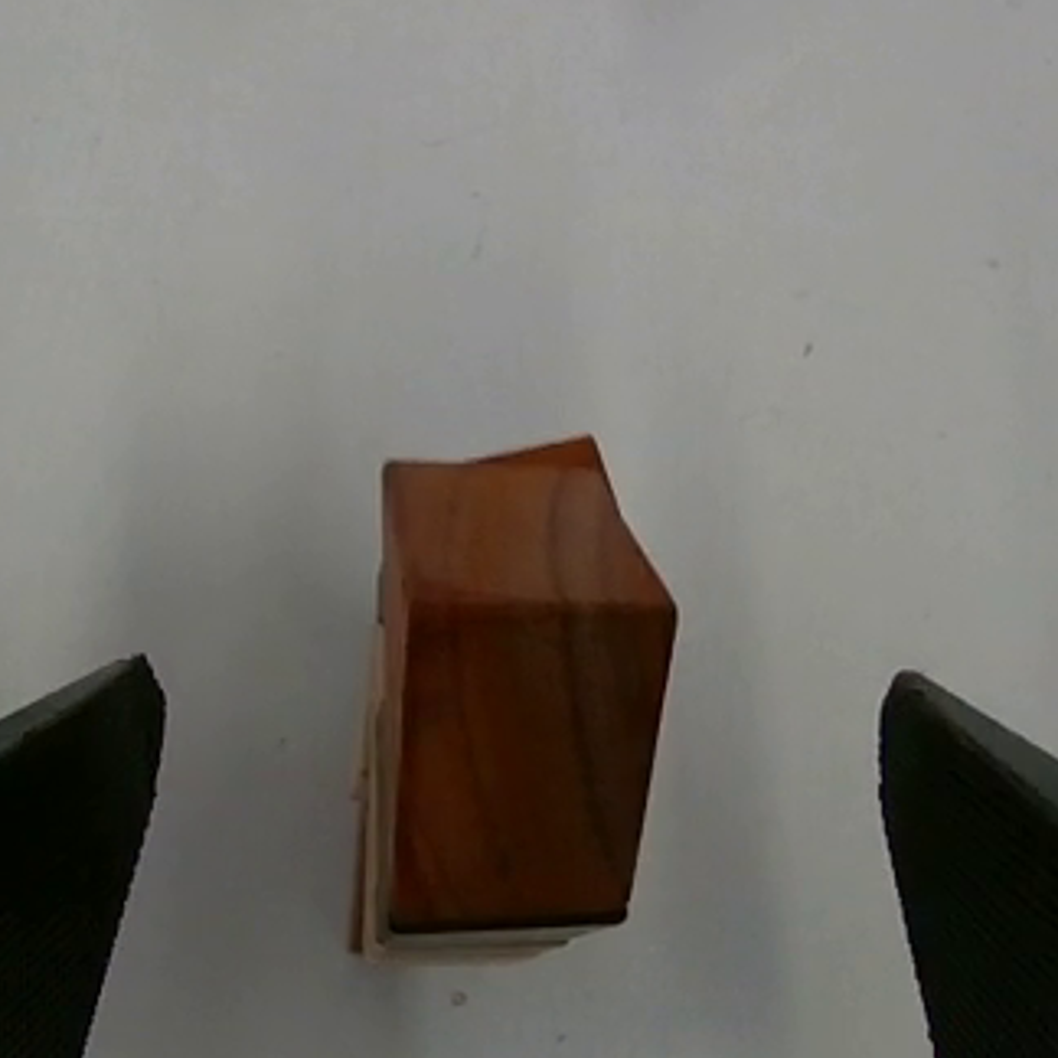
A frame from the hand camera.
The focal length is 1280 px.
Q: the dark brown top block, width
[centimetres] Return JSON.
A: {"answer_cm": 3.6}
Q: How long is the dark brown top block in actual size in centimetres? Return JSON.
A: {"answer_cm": 6.4}
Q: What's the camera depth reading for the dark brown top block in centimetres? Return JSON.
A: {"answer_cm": 16.3}
